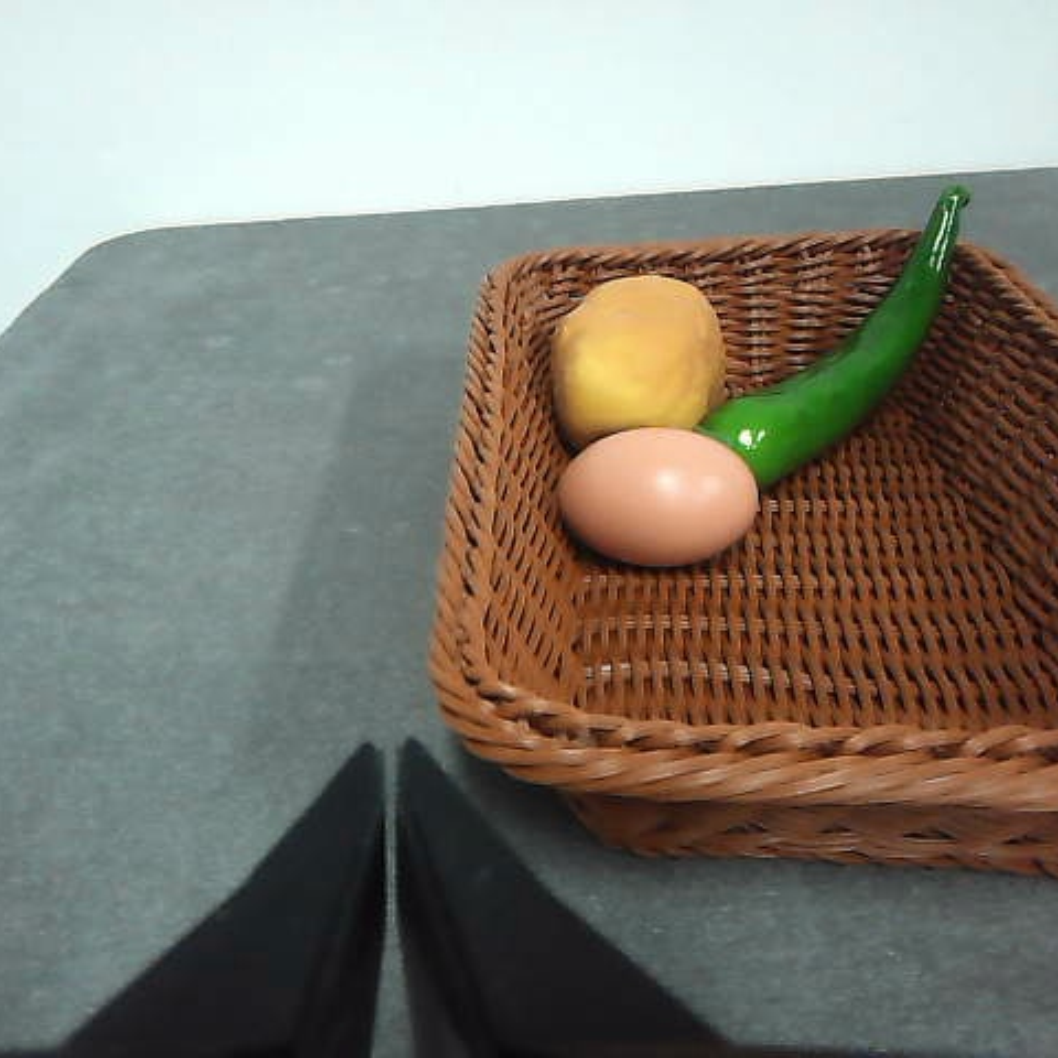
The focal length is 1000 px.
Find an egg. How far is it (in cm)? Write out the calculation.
Position in the image: (655, 494)
Opposite edges: (558, 497), (757, 497)
Apparent span = 757 - 558 = 199 px
Physical span ≈ 5.9 cm
Depth = focal length · physical span / apparent span = 1000 · 5.9 / 199 = 29.6 cm
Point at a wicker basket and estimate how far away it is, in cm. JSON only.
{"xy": [847, 688], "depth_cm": 27.3}
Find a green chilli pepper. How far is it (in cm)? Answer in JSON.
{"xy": [779, 428], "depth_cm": 33.5}
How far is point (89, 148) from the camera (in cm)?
69.5
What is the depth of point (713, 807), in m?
0.218
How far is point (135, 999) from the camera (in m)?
0.072
